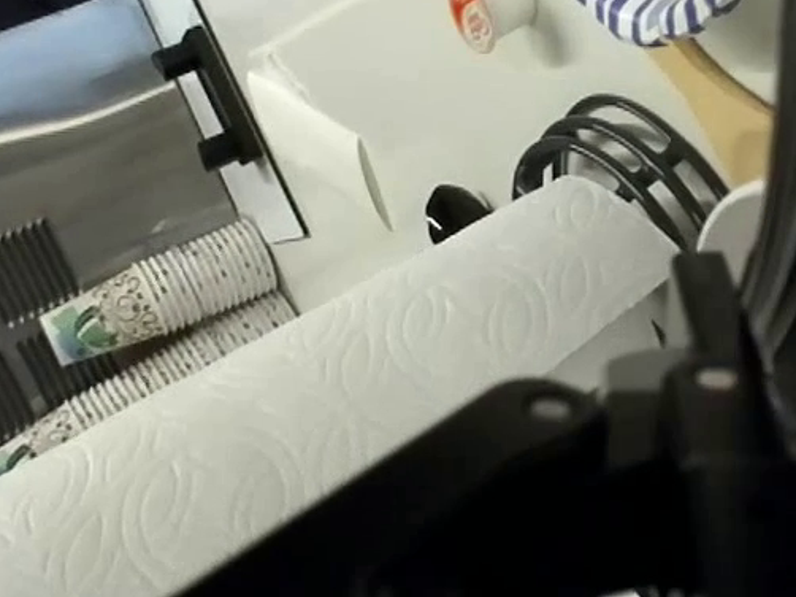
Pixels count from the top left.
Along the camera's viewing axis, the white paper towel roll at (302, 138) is 38 in out.
